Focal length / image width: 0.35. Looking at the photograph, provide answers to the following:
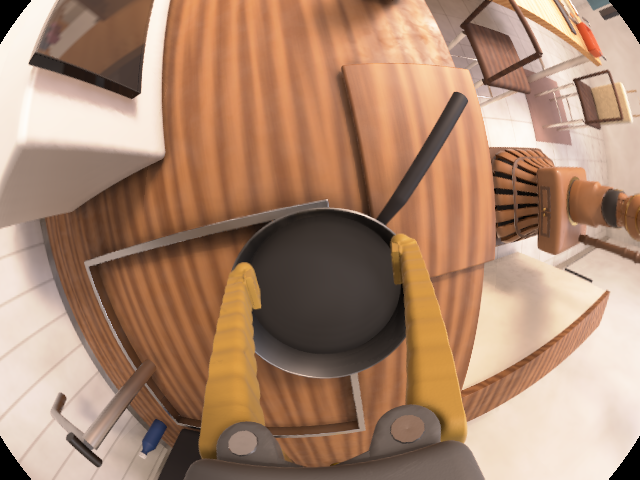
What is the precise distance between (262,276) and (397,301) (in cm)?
20.8

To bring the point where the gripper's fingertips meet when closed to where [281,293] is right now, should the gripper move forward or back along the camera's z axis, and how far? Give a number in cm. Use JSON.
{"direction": "forward", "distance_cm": 9.2}

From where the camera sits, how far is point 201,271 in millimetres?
354

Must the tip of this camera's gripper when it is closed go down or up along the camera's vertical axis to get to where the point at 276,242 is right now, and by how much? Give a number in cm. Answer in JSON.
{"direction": "up", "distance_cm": 2.4}

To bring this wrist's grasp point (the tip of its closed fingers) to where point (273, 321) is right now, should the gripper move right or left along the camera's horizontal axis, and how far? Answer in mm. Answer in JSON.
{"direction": "left", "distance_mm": 77}

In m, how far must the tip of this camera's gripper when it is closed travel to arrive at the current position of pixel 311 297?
0.111

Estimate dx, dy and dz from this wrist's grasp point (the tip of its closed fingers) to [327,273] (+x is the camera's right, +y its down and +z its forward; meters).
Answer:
(0.007, 0.019, 0.085)

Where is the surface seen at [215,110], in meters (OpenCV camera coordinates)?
(-0.168, -0.208, 0.295)

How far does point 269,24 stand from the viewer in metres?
0.258

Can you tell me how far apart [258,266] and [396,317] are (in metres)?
0.223

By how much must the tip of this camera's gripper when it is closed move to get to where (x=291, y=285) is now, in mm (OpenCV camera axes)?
(-45, 38, 89)

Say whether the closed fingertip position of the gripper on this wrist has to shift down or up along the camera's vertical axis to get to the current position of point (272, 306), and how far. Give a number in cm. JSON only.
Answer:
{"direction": "down", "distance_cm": 7.3}

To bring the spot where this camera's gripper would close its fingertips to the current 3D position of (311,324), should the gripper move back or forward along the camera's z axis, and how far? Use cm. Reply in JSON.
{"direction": "forward", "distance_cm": 10.4}

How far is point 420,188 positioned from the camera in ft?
1.017

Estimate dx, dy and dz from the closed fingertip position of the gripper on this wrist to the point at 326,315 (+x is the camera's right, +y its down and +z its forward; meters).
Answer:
(0.007, 0.088, 0.101)

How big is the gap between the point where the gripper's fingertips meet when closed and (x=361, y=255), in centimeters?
9.7

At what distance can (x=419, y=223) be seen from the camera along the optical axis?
0.322m

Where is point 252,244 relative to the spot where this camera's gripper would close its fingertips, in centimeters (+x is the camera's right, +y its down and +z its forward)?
(-8.8, -2.2, 4.2)

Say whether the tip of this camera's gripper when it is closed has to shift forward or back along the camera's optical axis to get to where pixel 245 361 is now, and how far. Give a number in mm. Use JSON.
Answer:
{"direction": "back", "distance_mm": 141}

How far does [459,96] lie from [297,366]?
1.436 feet
